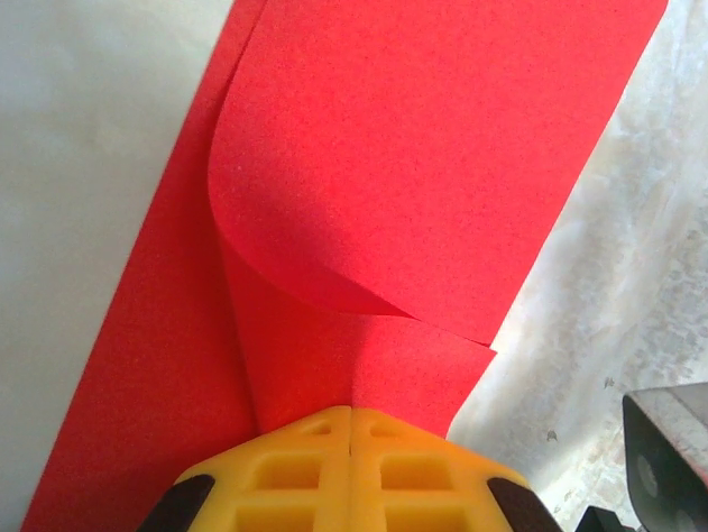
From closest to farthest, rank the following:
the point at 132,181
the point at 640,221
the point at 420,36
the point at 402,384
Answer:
1. the point at 132,181
2. the point at 420,36
3. the point at 402,384
4. the point at 640,221

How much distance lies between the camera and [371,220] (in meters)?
0.079

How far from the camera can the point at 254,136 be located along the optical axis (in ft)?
0.198

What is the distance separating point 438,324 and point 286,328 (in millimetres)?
42

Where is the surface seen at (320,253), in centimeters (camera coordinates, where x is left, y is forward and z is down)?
(0.6, 7.4, -0.2)

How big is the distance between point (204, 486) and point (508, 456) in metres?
0.134

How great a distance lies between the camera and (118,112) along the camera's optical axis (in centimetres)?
5.0

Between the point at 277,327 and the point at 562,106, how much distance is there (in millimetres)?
87

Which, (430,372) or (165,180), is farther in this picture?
(430,372)

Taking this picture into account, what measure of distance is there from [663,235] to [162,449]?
8.36 inches

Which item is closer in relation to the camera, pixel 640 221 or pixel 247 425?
pixel 247 425

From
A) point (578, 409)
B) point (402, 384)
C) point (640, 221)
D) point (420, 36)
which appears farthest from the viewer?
point (578, 409)

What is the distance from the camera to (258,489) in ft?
0.199

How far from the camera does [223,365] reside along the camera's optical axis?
0.225 feet

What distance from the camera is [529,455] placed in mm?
175

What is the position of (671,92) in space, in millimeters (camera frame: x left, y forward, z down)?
(-106, 148, -58)

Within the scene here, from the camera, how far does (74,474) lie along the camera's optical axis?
59 mm

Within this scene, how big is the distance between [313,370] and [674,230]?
0.197m

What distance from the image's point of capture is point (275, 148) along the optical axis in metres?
0.063

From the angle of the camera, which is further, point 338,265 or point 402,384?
point 402,384

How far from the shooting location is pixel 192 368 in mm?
65

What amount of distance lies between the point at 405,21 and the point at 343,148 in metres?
0.022

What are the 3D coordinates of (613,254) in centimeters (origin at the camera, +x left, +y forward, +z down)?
(-9.5, 16.1, -0.4)
